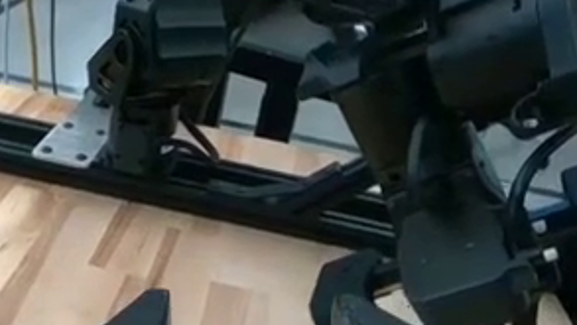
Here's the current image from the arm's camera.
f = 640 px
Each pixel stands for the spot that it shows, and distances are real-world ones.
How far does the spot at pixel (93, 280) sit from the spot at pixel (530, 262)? about 0.272 meters
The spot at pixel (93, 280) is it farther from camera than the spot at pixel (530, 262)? yep
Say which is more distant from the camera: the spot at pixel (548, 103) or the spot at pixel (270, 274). the spot at pixel (270, 274)
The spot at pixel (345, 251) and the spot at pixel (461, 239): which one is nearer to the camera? the spot at pixel (461, 239)
